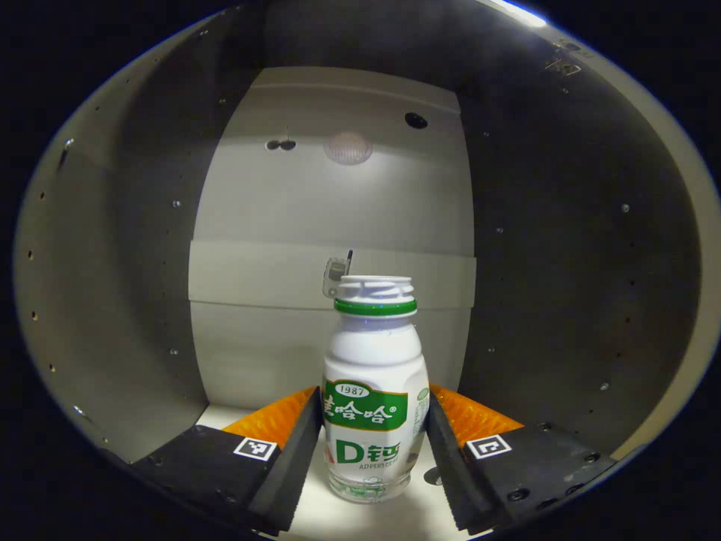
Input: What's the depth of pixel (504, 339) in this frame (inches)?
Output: ~9.1 in
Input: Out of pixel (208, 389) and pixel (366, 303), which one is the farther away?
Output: pixel (208, 389)
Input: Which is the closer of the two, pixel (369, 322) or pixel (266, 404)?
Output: pixel (369, 322)
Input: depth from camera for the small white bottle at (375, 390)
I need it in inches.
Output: ~3.6 in
